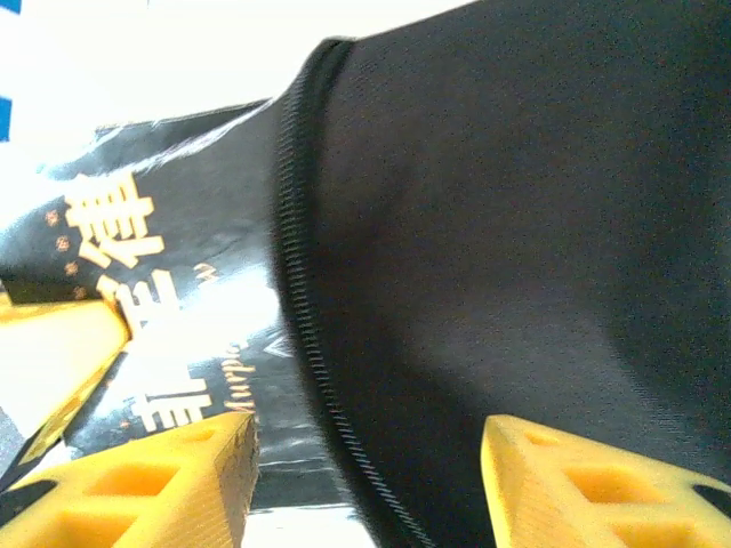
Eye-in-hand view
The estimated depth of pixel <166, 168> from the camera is thirteen centimetres.
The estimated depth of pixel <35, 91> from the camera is sixty-two centimetres.
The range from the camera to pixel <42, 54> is sixty-two centimetres.
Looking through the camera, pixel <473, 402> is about thirteen centimetres away.
